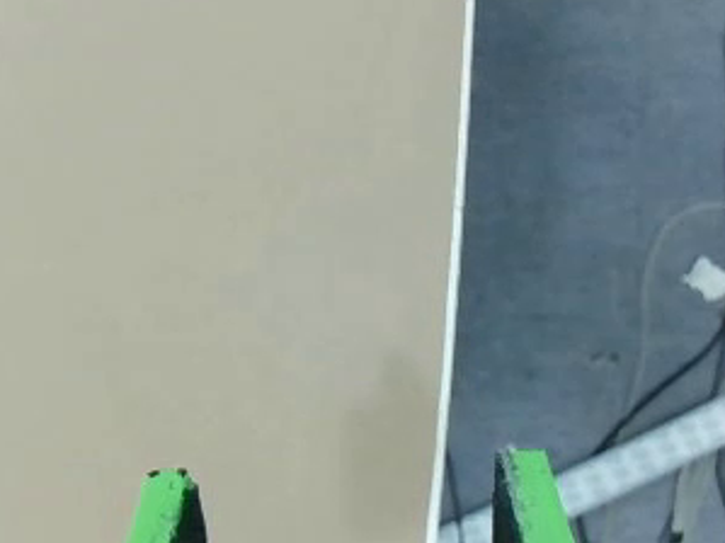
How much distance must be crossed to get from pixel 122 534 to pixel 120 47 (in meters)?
0.195

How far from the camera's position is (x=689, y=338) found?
116.4 centimetres

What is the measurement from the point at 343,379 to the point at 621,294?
0.925 m

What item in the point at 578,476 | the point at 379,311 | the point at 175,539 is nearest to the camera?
the point at 175,539

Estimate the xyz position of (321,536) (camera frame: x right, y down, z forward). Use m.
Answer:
(-0.015, 0.100, 0.323)

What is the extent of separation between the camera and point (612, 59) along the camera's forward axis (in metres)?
1.185

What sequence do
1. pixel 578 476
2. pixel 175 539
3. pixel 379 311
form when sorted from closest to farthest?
1. pixel 175 539
2. pixel 379 311
3. pixel 578 476

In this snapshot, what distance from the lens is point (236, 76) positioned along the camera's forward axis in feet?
1.083

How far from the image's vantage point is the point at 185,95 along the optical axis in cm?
33.2

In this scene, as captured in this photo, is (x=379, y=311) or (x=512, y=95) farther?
(x=512, y=95)

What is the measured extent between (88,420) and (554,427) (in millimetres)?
937

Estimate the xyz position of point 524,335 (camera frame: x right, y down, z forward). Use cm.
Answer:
(22.2, 8.7, 118.5)

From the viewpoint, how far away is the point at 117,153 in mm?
333

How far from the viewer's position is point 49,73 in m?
0.337

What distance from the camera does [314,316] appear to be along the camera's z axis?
0.325 metres

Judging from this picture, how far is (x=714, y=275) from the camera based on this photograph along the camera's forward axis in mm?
1164

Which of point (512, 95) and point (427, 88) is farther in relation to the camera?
point (512, 95)

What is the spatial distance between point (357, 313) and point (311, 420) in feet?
0.142

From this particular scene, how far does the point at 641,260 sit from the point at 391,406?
0.933m

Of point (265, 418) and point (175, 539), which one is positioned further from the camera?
point (265, 418)

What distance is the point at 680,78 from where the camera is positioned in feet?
3.859

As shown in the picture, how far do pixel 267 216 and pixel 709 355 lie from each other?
991 mm

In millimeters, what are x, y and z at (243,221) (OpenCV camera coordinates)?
(-44, -19, 328)
